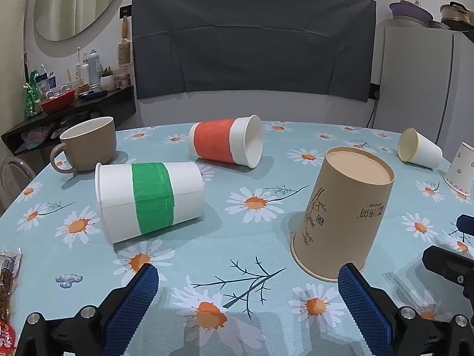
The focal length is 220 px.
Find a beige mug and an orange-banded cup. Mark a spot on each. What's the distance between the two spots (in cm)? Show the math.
Beige mug: pixel (88, 143), depth ≈ 26.1 cm
Orange-banded cup: pixel (232, 140), depth ≈ 26.7 cm
Difference in the image plane ≈ 21.5 cm
Depth difference = 26.7 − 26.1 = 0.6 cm
Total distance = √(difference in the image plane² + depth difference²) = √(21.5² + 0.6²) = 21.5 cm
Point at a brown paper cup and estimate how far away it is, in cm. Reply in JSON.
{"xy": [351, 191], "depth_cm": 12.3}
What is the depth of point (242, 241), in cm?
19.5
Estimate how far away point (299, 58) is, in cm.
85.0
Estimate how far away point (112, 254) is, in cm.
17.1
